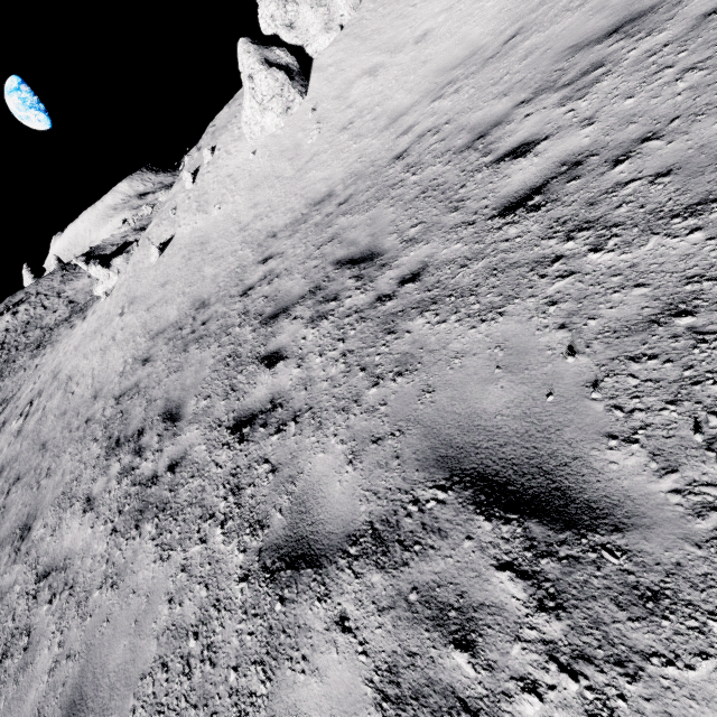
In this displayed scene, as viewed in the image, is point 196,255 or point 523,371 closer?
point 523,371

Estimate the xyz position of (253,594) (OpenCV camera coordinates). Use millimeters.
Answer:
(-819, 1845, 2805)

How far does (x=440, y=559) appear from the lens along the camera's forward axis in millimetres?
2055

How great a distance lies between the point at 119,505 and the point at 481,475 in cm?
548

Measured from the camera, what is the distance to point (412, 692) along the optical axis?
5.79 ft

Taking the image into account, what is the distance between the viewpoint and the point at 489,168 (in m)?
4.56

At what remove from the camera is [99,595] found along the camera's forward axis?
13.7 feet

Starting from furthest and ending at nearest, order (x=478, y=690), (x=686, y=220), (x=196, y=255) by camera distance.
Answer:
(x=196, y=255) → (x=686, y=220) → (x=478, y=690)

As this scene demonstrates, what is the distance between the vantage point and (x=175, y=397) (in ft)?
21.5

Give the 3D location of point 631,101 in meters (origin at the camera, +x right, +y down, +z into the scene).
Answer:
(2.66, -2.51, 3.50)

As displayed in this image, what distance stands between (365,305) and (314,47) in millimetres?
13713

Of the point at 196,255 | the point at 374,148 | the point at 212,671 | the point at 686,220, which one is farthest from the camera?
the point at 196,255

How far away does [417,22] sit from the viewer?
10.1 m

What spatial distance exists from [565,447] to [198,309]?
30.1 ft

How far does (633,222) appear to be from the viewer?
2.66 metres

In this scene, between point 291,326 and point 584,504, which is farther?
point 291,326

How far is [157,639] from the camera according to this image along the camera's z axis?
3.16 meters

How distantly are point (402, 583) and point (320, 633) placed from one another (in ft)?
2.15

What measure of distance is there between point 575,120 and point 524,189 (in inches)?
39.5

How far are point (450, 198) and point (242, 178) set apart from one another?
10774 millimetres

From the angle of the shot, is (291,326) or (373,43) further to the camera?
(373,43)

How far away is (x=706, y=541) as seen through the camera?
144 centimetres

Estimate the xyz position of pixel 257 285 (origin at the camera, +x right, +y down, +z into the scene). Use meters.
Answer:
(-2.18, -1.58, 7.71)
